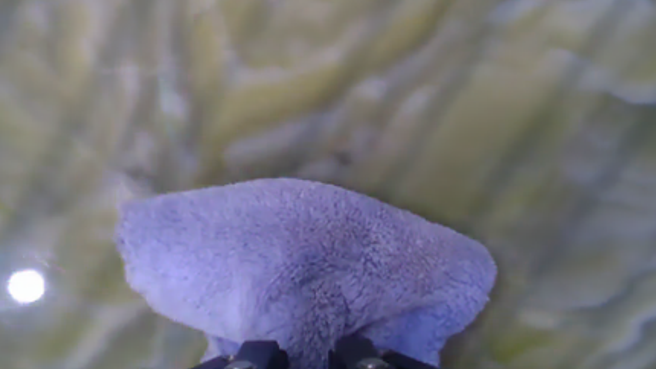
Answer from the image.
In this image, the depth of the surface at (145, 44) is roughly 253 mm.
Going straight from the surface at (28, 51) to the surface at (273, 46) covers 89 mm.
The surface at (273, 46) lies at roughly 258 mm from the camera.
Measured in 3D, the distance from the surface at (403, 171) to the surface at (145, 44) is 112 mm.
Measured from the camera, the surface at (28, 51) is 249 mm away.
Going straight from the surface at (25, 192) to the surface at (318, 244) covers 136 mm.
The surface at (653, 221) appears at a camera distance of 301 mm.
The distance between the camera and the surface at (318, 244) comes out to 192 mm.
